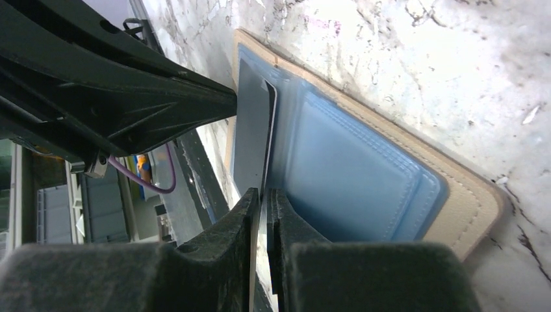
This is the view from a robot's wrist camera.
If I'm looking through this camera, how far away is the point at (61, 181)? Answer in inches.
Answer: 81.1in
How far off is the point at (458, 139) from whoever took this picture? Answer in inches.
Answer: 2.8in
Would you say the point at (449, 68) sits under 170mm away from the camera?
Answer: Yes
